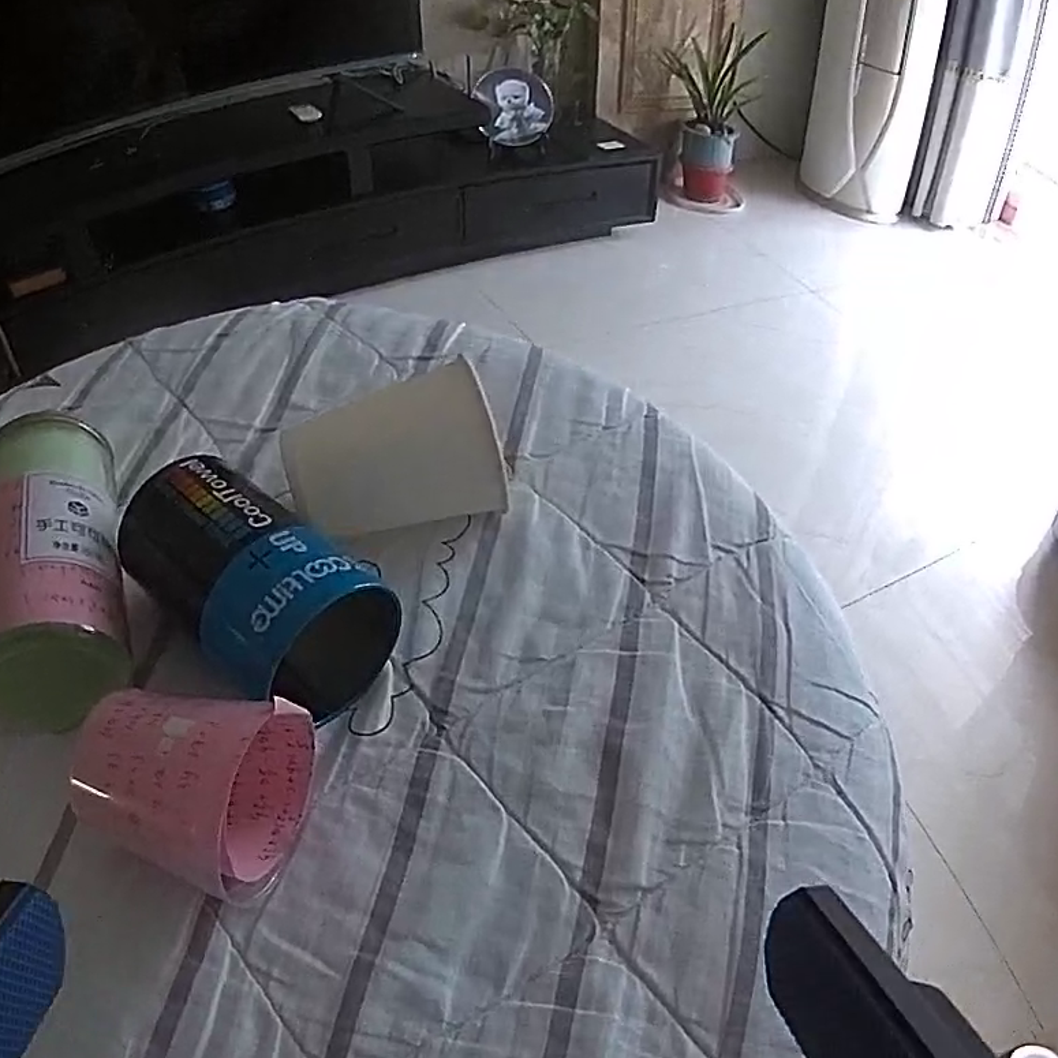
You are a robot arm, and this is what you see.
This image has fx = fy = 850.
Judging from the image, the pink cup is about 8.4 cm long.
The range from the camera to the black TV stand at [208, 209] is 158.6 cm.
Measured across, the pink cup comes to 5.9 cm.
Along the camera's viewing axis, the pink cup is 25.1 cm out.
